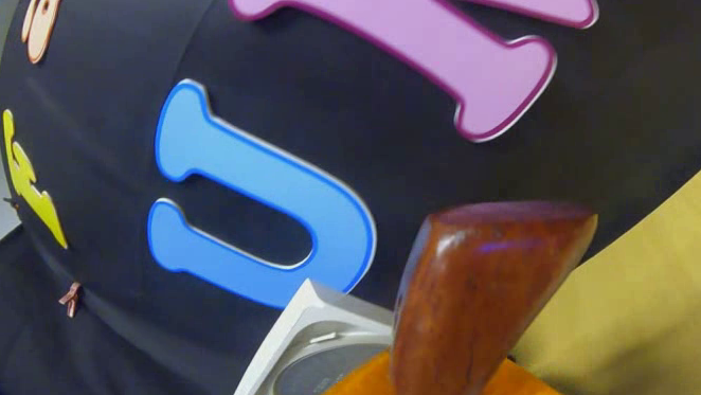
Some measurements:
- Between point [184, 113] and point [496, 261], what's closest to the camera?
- Point [496, 261].
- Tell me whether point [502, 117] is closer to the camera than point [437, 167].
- Yep.
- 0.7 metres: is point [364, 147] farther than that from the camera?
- Nope.
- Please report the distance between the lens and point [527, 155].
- 0.299 metres.
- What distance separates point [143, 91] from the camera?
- 0.297 metres.
